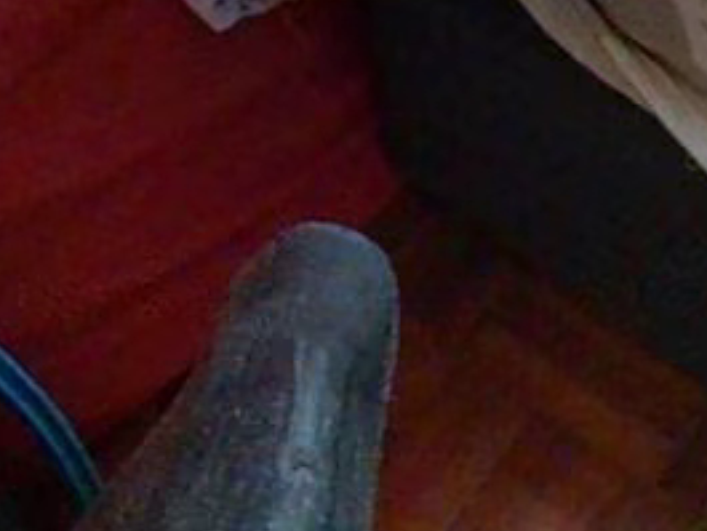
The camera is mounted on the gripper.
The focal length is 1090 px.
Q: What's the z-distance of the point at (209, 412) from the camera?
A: 0.07 m
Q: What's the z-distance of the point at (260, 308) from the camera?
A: 0.08 m
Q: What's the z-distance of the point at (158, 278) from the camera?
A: 0.50 m
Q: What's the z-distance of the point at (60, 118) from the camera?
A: 0.42 m
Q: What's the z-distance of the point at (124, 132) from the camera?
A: 0.44 m
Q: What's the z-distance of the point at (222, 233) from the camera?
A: 0.52 m
